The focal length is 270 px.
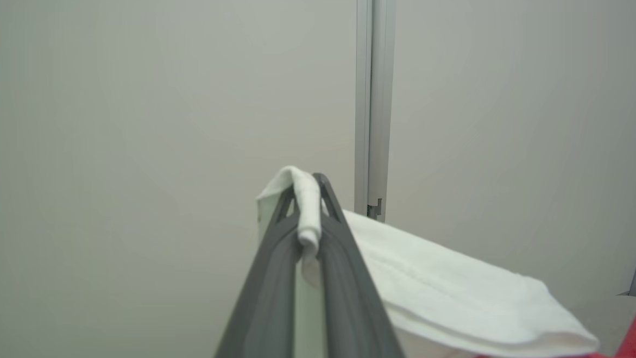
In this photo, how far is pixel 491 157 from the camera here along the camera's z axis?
55.2 cm

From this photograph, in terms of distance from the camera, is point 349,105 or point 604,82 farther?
point 604,82

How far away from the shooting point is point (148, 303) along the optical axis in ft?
1.411

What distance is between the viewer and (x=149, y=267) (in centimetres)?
41.7

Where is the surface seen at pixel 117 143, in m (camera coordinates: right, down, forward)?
(-0.286, -0.051, 0.364)

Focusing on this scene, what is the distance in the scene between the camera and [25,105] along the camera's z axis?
323mm

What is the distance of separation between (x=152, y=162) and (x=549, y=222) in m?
0.867

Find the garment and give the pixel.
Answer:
(455,297)

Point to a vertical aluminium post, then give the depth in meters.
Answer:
[371,86], 0.453 meters

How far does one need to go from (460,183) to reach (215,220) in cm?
47.5

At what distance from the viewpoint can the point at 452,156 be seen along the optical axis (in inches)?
20.67

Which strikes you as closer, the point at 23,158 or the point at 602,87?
the point at 23,158

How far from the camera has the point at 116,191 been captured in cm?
37.9

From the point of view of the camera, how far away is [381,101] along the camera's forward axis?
1.519 ft

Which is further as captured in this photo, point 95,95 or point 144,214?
point 144,214

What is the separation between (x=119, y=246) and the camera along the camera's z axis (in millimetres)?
398

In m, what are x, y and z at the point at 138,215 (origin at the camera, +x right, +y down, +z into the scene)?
(-0.271, 0.056, 0.395)

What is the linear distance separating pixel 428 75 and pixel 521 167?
0.316m

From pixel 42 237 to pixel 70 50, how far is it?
26.9cm
